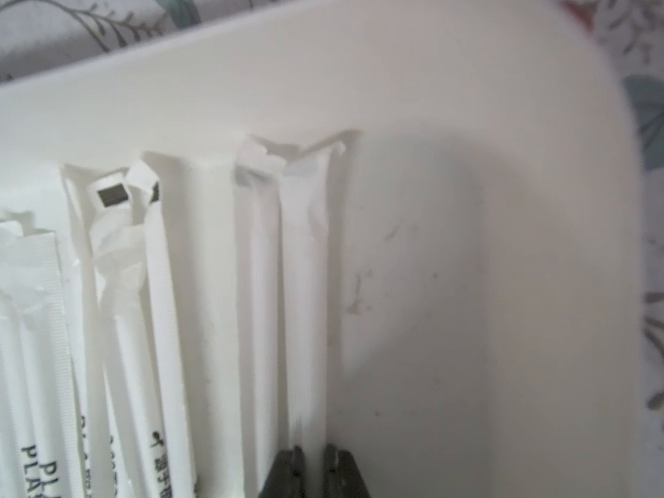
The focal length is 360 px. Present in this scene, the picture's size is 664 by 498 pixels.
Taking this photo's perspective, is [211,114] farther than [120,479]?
No

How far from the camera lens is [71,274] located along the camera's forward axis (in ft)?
0.35

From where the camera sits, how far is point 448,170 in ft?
0.28

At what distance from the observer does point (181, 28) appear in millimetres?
101

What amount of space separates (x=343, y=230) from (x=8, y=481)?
138 mm

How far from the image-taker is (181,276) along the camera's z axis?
101 millimetres

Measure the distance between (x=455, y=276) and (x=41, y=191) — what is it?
4.89 inches

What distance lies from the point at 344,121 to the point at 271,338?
0.06m

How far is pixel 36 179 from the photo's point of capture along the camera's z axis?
0.11 meters

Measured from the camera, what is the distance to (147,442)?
9.9 centimetres

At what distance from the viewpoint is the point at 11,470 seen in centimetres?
11.2

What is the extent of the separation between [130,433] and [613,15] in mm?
154

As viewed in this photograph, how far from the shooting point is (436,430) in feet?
0.30

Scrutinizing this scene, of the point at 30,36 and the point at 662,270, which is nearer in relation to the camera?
the point at 662,270

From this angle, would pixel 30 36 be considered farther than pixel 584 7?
Yes

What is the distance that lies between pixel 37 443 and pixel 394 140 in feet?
0.46

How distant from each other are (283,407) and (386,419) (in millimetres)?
28

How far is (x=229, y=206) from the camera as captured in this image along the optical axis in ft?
0.32

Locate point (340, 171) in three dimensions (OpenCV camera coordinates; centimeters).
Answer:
(0.2, -1.8, 9.1)

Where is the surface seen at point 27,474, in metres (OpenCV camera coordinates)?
(-0.101, 0.070, 0.110)

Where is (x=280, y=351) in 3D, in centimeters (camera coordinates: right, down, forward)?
(-1.4, 2.6, 9.6)
